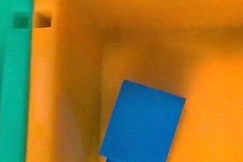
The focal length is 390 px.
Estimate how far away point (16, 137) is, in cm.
14.5
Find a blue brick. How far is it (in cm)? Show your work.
Position in the image: (142, 131)
Edges: (109, 120), (173, 141)
Size in pixels = √((173 - 109)² + (141 - 120)²) = 67 px
True size ≈ 3.2 cm
Distance from the camera = focal length · true size / size in pixels = 390 · 3.2 / 67 = 18.6 cm
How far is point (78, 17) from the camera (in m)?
0.173
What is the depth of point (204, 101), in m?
0.216
